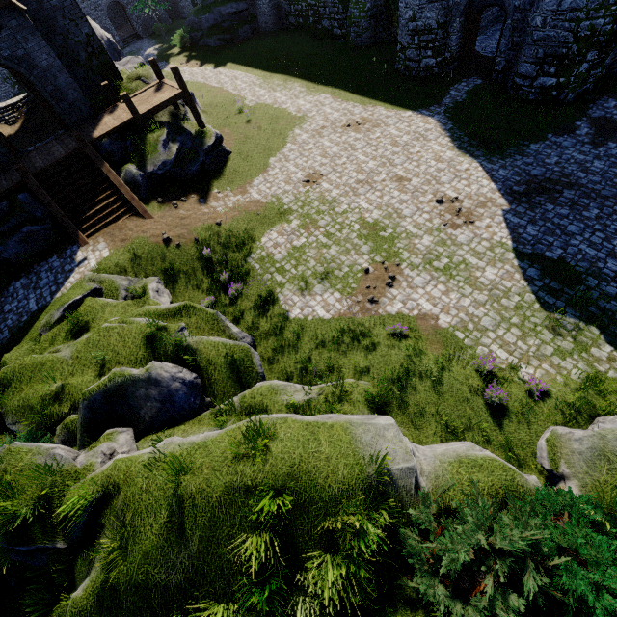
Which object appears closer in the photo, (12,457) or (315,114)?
(12,457)

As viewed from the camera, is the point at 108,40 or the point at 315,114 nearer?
the point at 315,114

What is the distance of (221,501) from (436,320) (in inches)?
339

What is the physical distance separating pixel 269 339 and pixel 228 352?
2020 mm

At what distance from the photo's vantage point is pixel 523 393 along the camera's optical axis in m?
8.80

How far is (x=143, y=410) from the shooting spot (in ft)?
27.8

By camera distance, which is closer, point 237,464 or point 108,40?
point 237,464

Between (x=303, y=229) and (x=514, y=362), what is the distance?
10044mm

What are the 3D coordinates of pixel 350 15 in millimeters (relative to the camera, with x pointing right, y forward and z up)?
(3339, 24562, 23296)

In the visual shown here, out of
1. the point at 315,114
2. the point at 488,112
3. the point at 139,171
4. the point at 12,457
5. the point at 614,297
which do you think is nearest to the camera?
the point at 12,457

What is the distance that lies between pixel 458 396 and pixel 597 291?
6282 mm

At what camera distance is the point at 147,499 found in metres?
5.88

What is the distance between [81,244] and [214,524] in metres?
14.1

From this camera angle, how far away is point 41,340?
446 inches

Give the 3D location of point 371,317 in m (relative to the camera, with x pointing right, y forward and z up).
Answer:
(2.34, 11.44, -0.34)

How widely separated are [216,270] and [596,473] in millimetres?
13865

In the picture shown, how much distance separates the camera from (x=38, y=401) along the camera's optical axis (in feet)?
29.5

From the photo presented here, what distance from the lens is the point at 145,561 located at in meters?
5.48

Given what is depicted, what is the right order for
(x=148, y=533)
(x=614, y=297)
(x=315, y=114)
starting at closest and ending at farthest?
(x=148, y=533) < (x=614, y=297) < (x=315, y=114)

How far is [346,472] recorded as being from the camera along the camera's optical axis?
19.4 ft

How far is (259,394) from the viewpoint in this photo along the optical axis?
29.9 feet

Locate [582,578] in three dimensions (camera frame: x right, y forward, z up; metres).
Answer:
(4.51, 5.07, -4.45)

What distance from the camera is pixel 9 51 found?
13.9 meters
